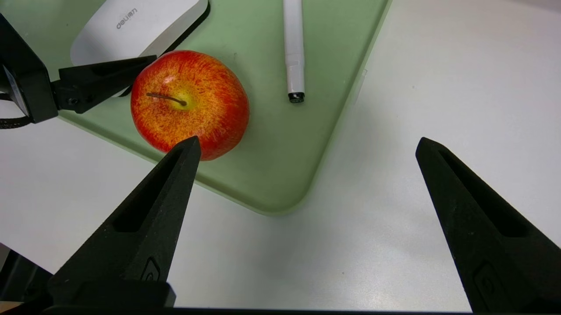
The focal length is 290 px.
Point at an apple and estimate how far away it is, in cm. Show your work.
Position in the image: (189, 102)
Opposite edges: (131, 91), (248, 116)
Apparent size = sqrt((248 - 131)**2 + (116 - 91)**2) = 120 px
Physical size ~ 7.9 cm
Depth = focal length * physical size / apparent size = 290 * 7.9 / 120 = 19.1 cm
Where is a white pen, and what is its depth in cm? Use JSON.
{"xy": [295, 60], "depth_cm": 22.6}
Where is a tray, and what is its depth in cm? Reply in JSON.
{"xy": [261, 175], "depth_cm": 24.0}
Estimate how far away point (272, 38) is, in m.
0.24
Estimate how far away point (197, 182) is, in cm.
24.8
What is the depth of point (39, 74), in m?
0.16
